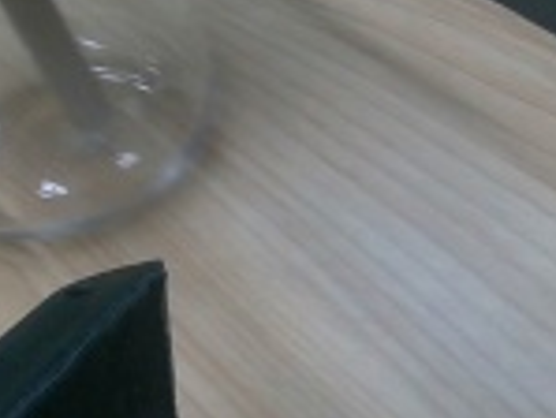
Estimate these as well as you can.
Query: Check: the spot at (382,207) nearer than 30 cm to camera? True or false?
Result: True.
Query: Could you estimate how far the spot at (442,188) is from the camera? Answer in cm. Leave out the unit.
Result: 17.5
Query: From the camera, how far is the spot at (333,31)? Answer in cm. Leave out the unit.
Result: 21.8
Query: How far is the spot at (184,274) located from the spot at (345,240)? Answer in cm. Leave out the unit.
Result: 3.4
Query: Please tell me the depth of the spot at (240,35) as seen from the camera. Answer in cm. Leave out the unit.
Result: 22.3
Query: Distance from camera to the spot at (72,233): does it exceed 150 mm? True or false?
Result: True.
